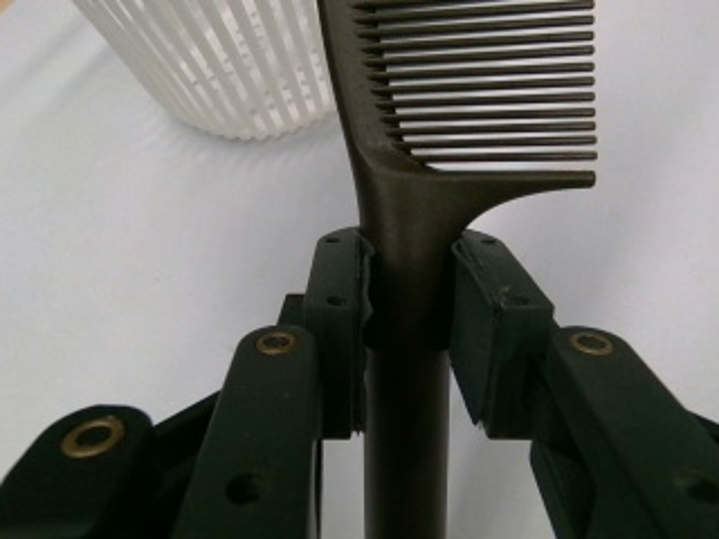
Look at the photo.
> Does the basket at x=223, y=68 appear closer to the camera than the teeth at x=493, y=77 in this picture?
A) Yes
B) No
B
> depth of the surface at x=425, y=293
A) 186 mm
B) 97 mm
B
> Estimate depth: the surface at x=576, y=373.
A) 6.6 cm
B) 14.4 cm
A
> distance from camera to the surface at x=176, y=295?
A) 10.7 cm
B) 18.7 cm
B
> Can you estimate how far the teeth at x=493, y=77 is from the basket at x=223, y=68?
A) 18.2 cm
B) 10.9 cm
B
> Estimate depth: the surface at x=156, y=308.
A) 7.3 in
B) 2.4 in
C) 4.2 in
A
